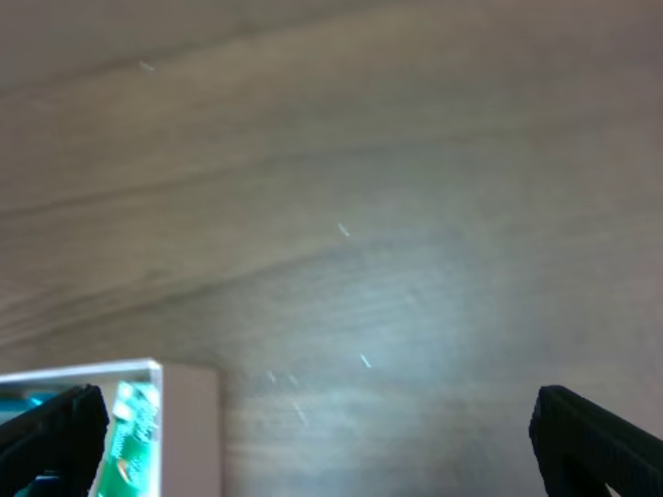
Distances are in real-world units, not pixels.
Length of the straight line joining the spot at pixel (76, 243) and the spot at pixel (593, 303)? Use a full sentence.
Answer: The real-world distance between the spot at pixel (76, 243) and the spot at pixel (593, 303) is approximately 46 cm.
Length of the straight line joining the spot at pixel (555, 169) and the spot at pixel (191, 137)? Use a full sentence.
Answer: The real-world distance between the spot at pixel (555, 169) and the spot at pixel (191, 137) is approximately 34 cm.
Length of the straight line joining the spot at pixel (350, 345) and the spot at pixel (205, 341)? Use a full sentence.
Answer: The real-world distance between the spot at pixel (350, 345) and the spot at pixel (205, 341) is approximately 12 cm.
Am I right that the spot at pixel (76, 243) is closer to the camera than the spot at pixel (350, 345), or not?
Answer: No
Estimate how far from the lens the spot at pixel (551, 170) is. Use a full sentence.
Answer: The spot at pixel (551, 170) has a depth from the camera of 38 cm.
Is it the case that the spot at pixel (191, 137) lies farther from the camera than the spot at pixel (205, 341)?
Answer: Yes
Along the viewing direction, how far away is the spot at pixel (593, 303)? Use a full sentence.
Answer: Looking through the camera, the spot at pixel (593, 303) is about 34 cm away.
